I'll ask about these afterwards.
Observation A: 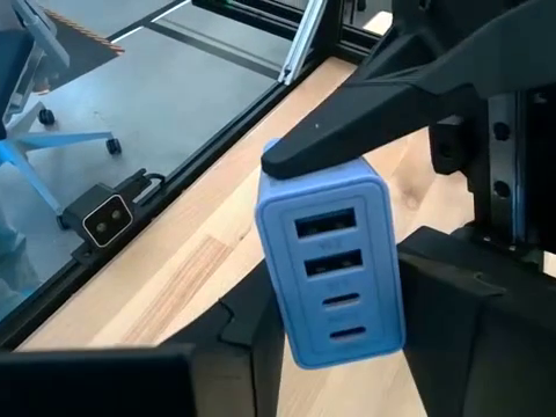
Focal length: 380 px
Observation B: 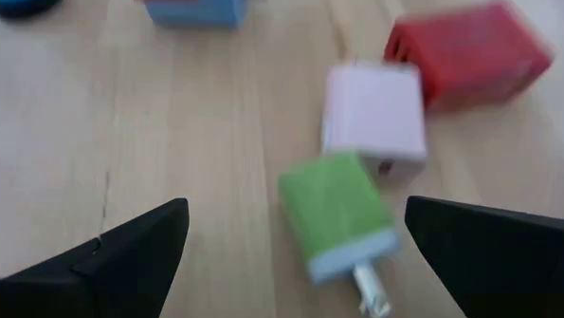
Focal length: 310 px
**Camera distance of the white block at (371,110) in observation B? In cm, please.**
12.5

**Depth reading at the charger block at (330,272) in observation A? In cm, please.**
8.0

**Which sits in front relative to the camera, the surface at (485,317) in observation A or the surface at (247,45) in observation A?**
surface at (485,317) in observation A

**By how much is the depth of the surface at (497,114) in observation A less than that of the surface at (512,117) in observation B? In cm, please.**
3.9

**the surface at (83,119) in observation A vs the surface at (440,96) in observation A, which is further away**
surface at (83,119) in observation A

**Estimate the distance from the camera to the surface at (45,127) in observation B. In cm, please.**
15.2

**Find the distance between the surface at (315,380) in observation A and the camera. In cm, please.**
30.7

